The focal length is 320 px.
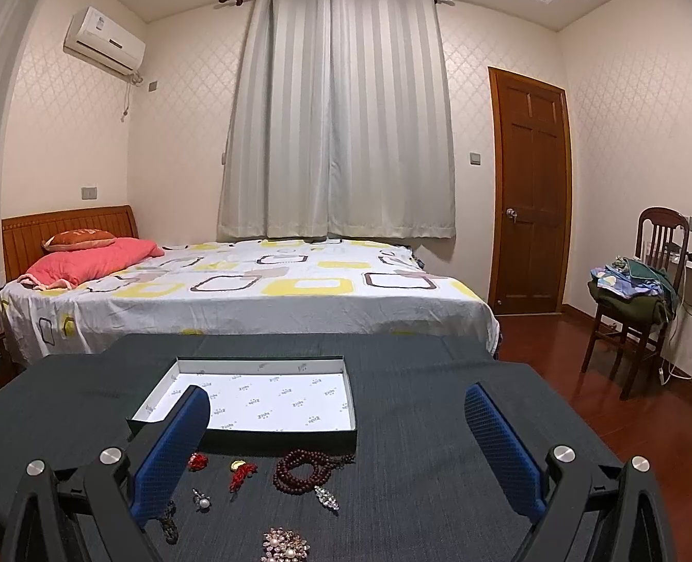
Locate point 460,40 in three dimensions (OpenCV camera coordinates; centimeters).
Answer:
(92.6, -195.3, 189.0)

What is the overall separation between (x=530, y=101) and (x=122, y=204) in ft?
11.347

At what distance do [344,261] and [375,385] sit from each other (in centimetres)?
87.8

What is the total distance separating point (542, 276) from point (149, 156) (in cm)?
337.9

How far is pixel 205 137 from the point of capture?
204.8 centimetres

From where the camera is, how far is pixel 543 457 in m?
0.062

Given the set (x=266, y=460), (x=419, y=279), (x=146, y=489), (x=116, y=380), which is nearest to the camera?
(x=146, y=489)

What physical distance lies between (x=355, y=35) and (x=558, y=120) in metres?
1.821

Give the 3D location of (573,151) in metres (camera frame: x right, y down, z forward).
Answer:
(2.010, -1.174, 2.098)

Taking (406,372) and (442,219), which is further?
(442,219)

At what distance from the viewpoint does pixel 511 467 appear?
0.068 metres

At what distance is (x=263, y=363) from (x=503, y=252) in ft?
7.325

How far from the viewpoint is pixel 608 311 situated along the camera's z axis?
3.943ft

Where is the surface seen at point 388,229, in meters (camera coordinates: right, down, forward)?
(0.288, -0.350, 2.130)

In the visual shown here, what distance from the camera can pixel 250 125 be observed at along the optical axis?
1984 mm

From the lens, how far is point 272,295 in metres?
0.837

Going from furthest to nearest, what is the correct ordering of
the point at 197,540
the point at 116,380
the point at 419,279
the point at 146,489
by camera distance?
the point at 419,279 → the point at 116,380 → the point at 197,540 → the point at 146,489

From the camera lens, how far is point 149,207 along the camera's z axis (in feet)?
7.004

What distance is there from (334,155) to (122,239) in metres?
1.491

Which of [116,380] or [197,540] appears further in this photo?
[116,380]

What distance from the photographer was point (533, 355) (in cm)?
169.3

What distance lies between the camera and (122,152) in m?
1.946
